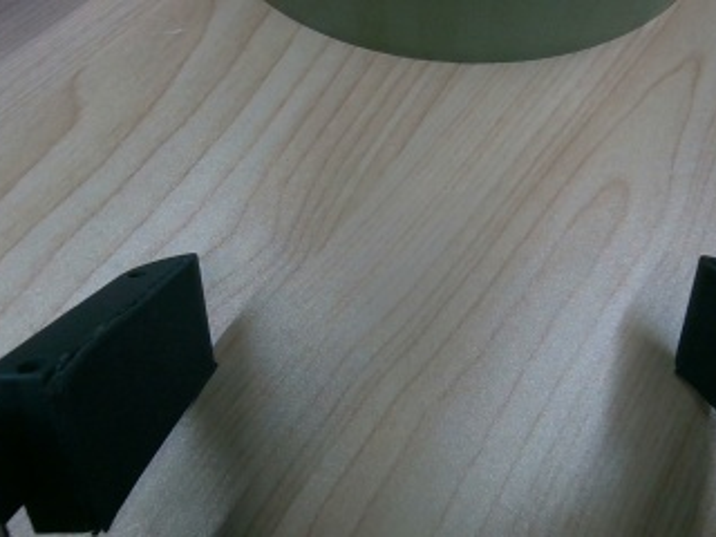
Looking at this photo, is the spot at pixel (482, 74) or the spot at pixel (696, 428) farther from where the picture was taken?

spot at pixel (482, 74)

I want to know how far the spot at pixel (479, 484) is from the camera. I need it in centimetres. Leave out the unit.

8.5

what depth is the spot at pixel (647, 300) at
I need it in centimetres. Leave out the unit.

9.6

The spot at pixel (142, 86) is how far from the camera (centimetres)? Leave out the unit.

13.2

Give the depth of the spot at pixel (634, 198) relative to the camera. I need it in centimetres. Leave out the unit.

10.6

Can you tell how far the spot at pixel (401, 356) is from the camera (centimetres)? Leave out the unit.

9.6

